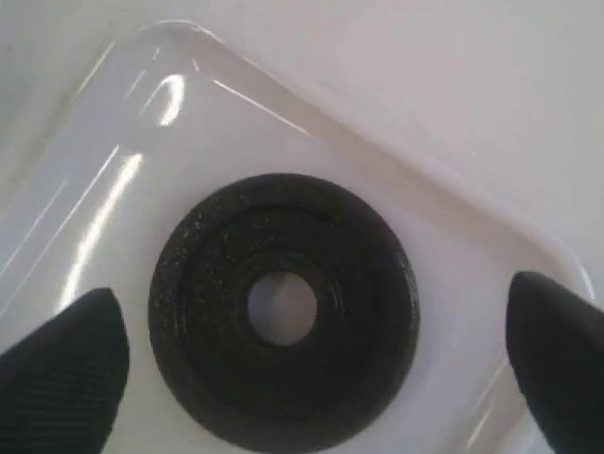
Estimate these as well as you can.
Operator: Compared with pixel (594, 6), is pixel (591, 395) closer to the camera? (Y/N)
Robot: Y
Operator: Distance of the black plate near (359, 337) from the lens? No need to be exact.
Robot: Maybe 18 cm.
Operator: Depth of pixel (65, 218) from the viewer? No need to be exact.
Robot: It's about 20 cm away.
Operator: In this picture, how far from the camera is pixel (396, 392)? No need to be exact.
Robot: Estimated at 17 cm.
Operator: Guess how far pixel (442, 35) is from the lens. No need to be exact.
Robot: It's 20 cm away.
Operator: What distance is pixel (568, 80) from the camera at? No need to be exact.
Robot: Estimated at 19 cm.
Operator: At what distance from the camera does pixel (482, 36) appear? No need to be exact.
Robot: Maybe 19 cm.
